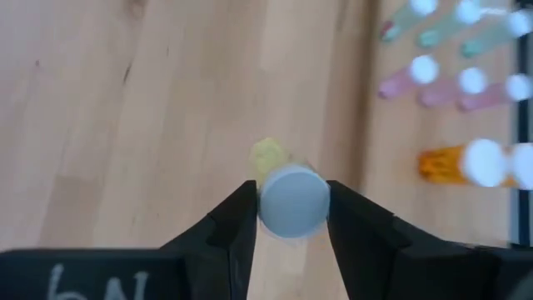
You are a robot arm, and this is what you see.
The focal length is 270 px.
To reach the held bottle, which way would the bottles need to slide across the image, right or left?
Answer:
left
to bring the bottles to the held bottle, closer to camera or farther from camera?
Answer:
closer
